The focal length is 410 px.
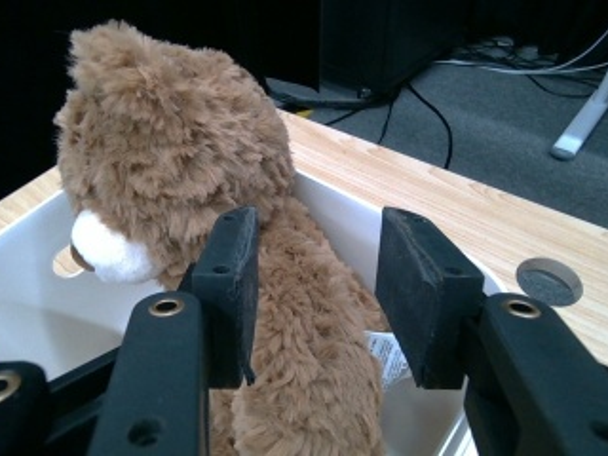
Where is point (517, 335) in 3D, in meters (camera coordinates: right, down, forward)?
(0.033, 0.017, 0.065)

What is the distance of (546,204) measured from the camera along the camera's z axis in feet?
3.998

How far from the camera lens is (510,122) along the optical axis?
1478mm

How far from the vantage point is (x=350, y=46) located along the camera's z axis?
1491 millimetres

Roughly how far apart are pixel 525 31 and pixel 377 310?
1.953m

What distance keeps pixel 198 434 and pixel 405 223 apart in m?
0.066

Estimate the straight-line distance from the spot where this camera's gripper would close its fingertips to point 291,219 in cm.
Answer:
11.0

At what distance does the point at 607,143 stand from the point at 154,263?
1.597 metres

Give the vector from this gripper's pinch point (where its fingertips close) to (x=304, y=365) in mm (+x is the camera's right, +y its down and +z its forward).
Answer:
(-4, 49, 53)

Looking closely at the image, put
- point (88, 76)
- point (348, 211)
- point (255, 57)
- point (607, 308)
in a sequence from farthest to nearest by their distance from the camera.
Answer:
point (255, 57)
point (607, 308)
point (348, 211)
point (88, 76)

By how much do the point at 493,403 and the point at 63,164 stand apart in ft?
0.649

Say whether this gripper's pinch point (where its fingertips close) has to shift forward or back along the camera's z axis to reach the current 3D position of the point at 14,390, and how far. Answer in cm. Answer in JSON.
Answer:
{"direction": "back", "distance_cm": 5.9}

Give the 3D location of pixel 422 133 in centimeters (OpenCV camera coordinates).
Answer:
(41.5, -33.1, 146.9)

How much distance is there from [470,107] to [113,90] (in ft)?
5.280

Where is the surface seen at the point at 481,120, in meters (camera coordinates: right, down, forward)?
(0.632, -0.383, 1.497)

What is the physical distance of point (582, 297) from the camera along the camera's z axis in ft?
1.122

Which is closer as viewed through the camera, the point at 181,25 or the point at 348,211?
the point at 348,211

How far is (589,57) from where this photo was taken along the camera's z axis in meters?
1.592

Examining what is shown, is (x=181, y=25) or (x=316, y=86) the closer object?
(x=181, y=25)

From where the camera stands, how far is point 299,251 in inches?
7.73

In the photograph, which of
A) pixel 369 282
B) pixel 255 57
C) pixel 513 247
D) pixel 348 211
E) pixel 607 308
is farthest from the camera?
pixel 255 57

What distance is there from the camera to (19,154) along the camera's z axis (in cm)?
125.2

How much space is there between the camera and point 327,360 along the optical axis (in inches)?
6.59

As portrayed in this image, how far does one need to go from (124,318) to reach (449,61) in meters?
1.807

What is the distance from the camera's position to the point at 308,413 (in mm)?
162

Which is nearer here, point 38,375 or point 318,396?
point 38,375

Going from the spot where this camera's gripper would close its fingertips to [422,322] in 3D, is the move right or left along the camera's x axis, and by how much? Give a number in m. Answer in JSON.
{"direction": "right", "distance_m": 0.019}
